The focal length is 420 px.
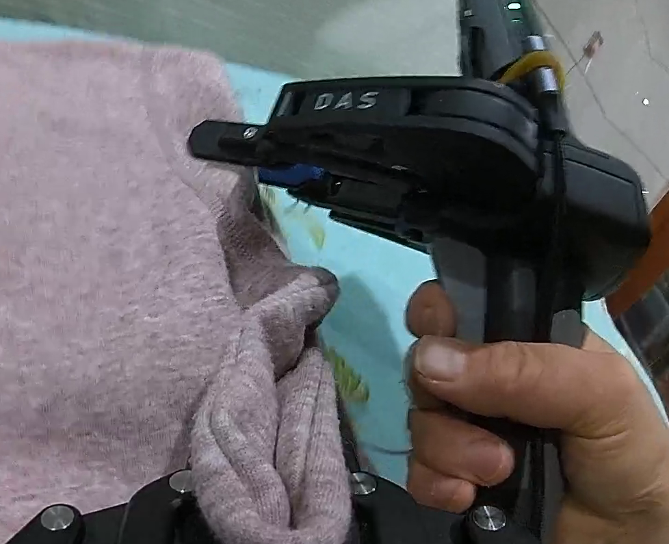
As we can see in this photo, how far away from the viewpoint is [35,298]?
12.9cm

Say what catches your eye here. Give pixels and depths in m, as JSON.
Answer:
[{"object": "pink knit garment", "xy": [7, 277], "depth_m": 0.127}]

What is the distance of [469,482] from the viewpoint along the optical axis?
0.114 m

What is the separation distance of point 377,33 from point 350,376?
47.3 cm

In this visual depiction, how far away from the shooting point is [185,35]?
0.312m

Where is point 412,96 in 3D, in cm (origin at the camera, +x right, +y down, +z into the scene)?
(2.1, -4.6, 10.3)

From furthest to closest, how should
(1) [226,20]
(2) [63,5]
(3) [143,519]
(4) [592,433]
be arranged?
(1) [226,20] → (2) [63,5] → (4) [592,433] → (3) [143,519]

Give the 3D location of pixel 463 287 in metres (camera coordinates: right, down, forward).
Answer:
(0.040, 0.004, 0.126)

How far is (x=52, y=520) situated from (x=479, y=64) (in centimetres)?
18.0

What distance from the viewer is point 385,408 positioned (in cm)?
20.7

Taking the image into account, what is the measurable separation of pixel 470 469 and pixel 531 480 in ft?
0.068

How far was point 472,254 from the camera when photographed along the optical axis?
0.124 m

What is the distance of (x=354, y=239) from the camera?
0.942 feet

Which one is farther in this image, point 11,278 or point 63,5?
point 63,5

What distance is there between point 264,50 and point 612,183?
1.343 ft

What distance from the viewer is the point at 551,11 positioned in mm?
875

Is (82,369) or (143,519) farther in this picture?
(82,369)

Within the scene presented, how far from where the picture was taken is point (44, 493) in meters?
0.095
